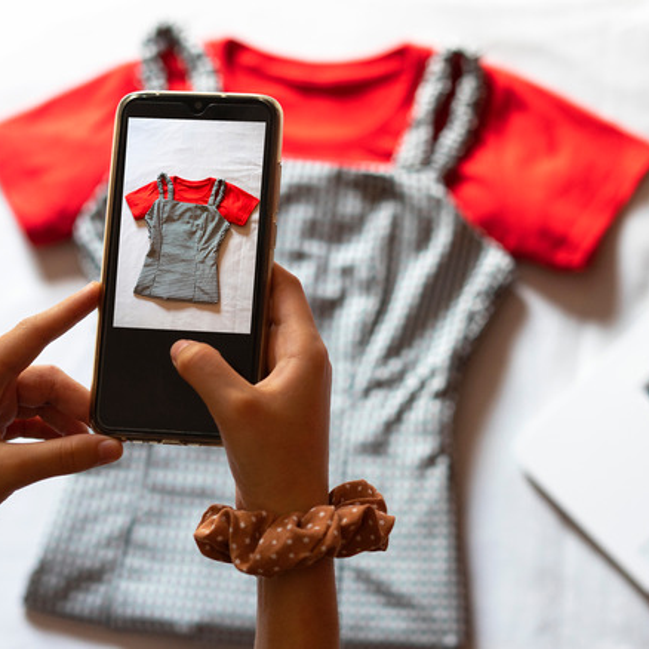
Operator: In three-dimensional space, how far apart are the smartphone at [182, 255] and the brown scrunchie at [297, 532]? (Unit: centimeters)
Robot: The distance is about 14.7 centimeters.
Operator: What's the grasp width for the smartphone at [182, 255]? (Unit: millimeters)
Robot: About 82 millimeters.
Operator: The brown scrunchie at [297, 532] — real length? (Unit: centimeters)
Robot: Probably 8.9 centimeters.
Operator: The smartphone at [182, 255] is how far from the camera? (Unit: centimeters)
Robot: Roughly 46.2 centimeters.
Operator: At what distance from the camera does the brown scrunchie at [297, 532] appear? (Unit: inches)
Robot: About 16.4 inches.
